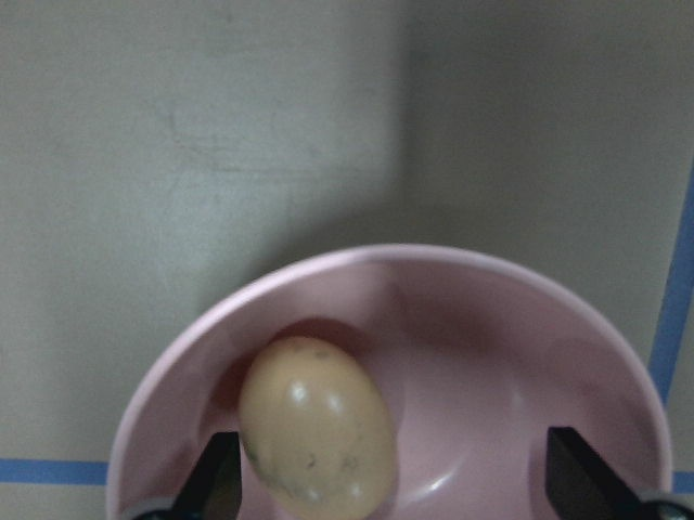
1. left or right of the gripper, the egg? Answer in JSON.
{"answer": "left"}
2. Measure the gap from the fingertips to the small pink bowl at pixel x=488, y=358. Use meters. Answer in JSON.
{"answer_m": 0.042}
